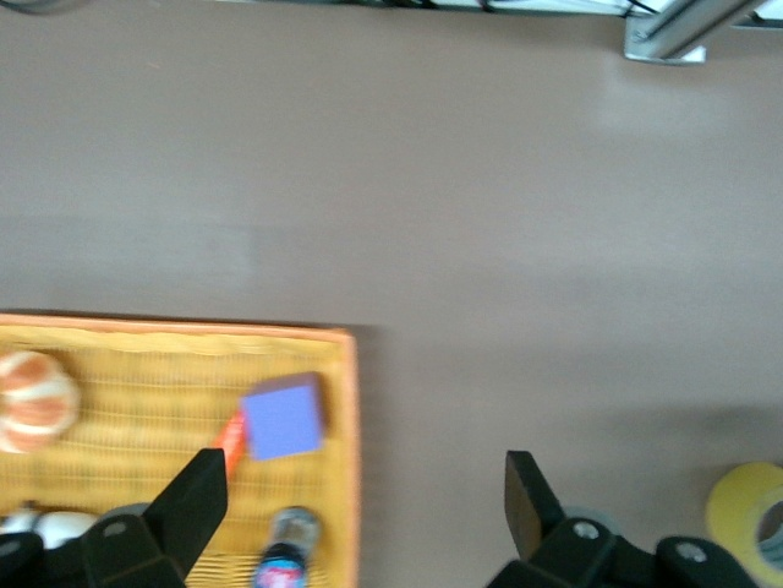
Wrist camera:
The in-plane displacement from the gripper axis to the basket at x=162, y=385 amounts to 23.1 cm left and 5.4 cm down.
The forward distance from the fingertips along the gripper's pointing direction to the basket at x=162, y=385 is 31.8 cm.
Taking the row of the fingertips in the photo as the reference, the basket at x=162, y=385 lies above it.
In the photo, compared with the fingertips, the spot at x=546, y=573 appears lower.
